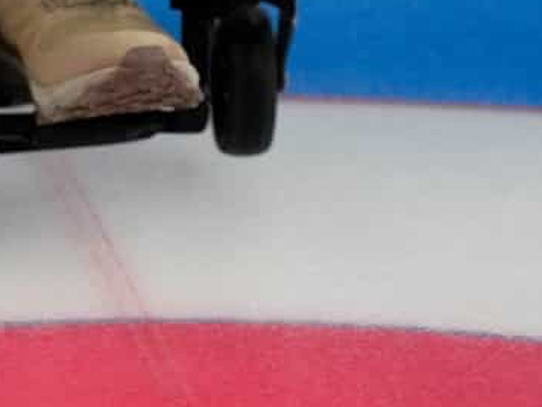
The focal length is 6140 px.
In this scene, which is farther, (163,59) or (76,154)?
(76,154)

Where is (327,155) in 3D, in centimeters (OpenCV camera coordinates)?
(8, -7, 902)

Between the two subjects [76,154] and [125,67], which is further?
[76,154]

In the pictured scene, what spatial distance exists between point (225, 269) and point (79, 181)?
32.9 inches

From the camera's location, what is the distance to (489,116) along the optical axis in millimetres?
9586

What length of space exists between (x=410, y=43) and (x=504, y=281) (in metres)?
2.91

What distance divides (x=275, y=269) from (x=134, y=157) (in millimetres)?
1135

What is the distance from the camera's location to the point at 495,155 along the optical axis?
29.7ft

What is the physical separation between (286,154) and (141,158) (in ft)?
0.84

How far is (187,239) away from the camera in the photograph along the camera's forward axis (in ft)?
26.2

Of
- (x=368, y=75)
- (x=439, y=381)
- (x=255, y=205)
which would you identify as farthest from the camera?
(x=368, y=75)

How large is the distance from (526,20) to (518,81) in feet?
3.25

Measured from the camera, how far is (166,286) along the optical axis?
758 cm

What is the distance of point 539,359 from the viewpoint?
7.08 m

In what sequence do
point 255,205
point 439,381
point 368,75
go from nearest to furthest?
point 439,381 → point 255,205 → point 368,75

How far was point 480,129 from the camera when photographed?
940cm

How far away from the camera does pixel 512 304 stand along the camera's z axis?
7.55m

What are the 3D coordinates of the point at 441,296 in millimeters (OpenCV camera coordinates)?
(210, 116, 7606)

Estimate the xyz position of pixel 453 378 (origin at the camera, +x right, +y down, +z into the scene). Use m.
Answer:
(0.20, 0.20, 6.91)

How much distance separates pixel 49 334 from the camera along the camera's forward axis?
7150mm

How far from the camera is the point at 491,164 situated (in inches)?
353

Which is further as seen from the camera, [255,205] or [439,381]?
[255,205]

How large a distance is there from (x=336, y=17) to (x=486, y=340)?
387 centimetres
